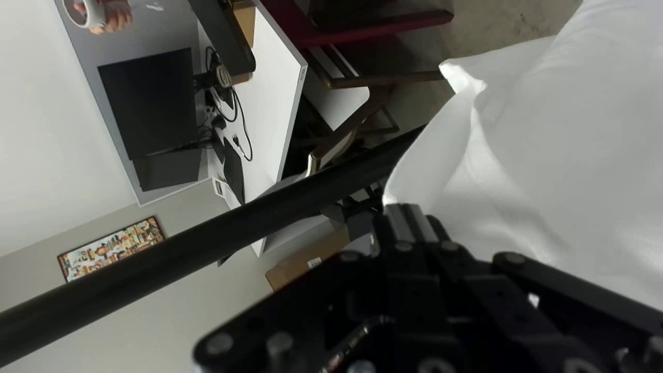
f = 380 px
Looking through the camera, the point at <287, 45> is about 1.12 m away.
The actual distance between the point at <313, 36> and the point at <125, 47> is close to 0.65 m.
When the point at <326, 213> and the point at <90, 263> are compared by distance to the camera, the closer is the point at <326, 213>.
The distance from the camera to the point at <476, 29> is 1.55 m.
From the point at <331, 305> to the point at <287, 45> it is 1.12 m.
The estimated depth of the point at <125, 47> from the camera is 1.29 m.
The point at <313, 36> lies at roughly 1.18 m from the camera.
